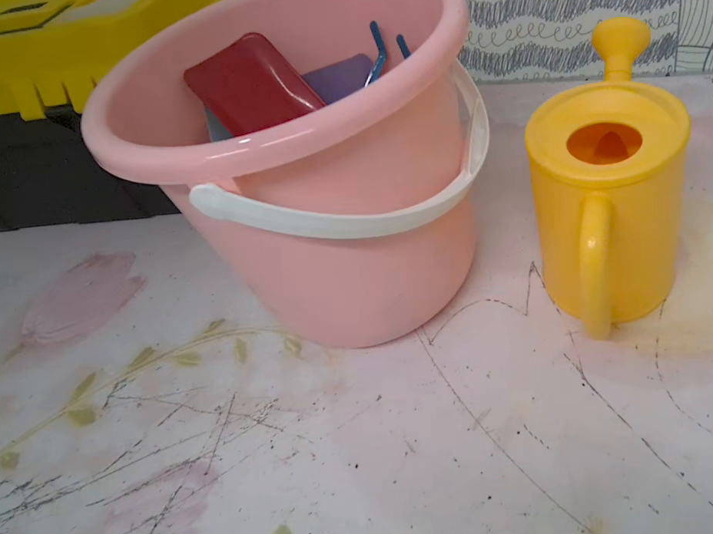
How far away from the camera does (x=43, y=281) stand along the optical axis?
1.956ft

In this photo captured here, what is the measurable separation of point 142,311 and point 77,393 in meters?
0.08

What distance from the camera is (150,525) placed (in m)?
0.36

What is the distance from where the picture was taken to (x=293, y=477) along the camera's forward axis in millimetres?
340

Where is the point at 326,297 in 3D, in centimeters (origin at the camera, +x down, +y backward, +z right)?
(1.8, -33.3, -1.4)

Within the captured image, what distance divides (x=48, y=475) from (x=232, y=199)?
278 millimetres

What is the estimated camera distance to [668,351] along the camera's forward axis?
0.29 meters

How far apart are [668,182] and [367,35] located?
0.25 meters

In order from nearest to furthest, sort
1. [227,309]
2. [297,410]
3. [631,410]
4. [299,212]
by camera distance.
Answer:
[299,212], [631,410], [297,410], [227,309]

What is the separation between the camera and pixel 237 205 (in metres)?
0.25

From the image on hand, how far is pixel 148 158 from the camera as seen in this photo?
0.874ft

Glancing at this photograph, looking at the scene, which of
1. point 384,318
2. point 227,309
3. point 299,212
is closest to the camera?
point 299,212

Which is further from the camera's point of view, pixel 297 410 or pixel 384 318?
pixel 297 410

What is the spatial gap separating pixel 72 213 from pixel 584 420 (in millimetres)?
562

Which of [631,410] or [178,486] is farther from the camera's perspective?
[178,486]

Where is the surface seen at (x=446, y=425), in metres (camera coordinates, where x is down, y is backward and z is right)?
(0.094, -0.321, 0.058)

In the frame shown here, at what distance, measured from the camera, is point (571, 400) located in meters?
0.30

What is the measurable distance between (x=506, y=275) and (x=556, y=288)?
0.178 ft

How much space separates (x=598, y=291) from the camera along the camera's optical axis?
25.5cm

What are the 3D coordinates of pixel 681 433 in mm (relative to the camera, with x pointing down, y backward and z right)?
(89, -256, 184)

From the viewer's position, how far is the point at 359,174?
26.9cm

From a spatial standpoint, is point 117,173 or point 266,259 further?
point 266,259

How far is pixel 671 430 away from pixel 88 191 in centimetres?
56.9
